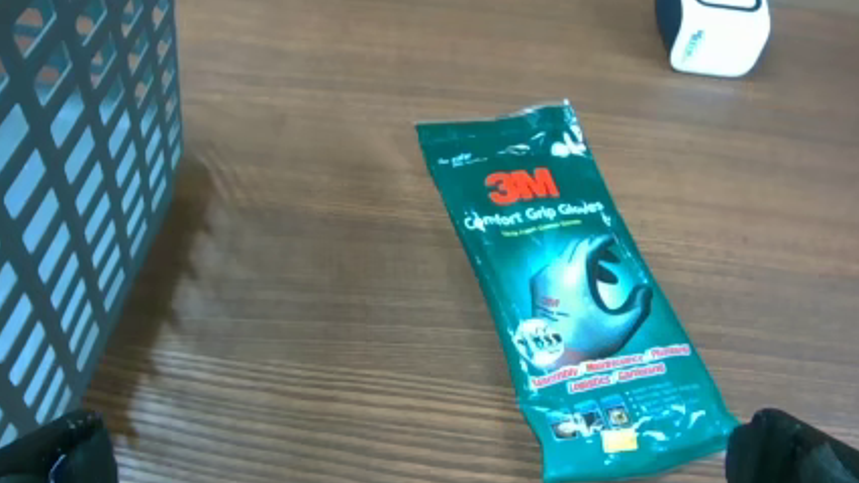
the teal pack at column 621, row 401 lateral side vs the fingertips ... right
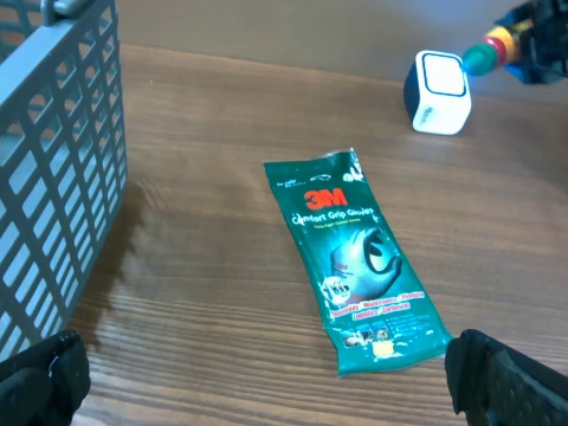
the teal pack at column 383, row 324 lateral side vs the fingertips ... right
